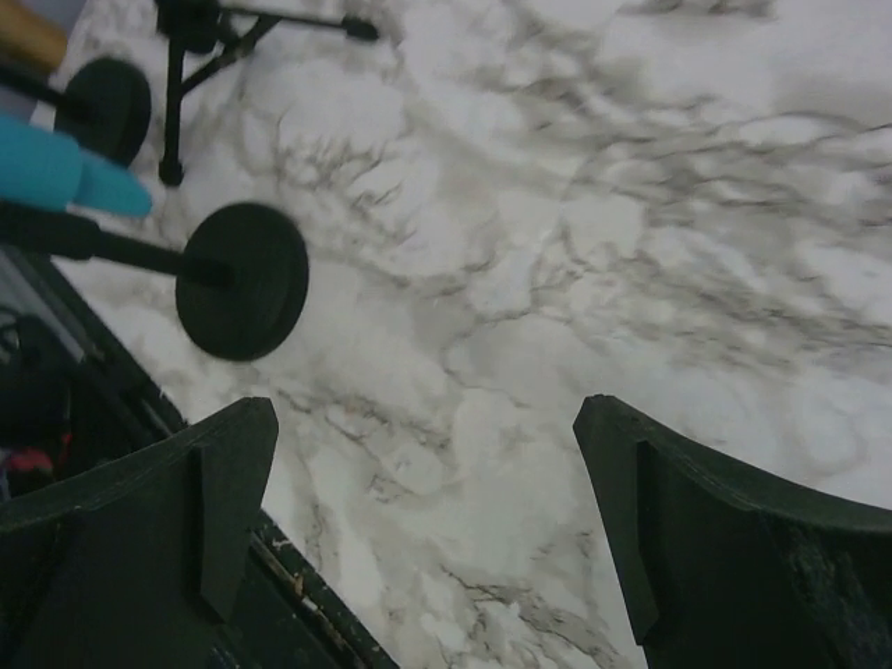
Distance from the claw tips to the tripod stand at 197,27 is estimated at 326 millimeters.
